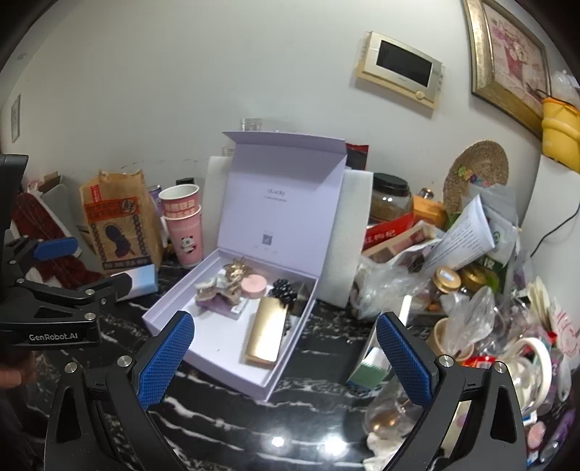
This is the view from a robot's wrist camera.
distance camera the spot at pixel (174, 354)
Give it in meters. Digits only.
Answer: 0.083
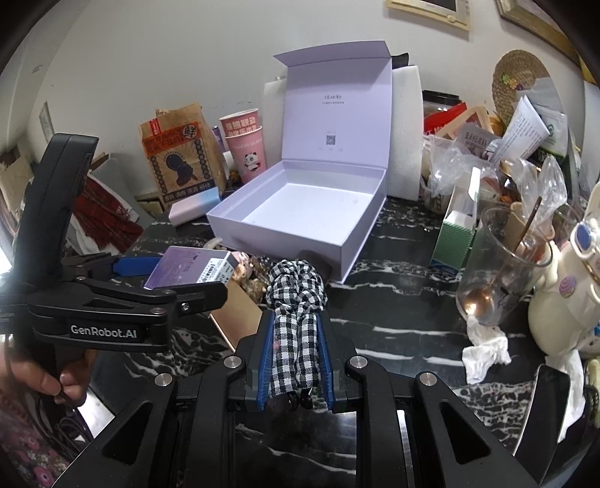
distance camera the spot at pixel (206, 222)
Give it in meters. Digits only.
Answer: 0.440
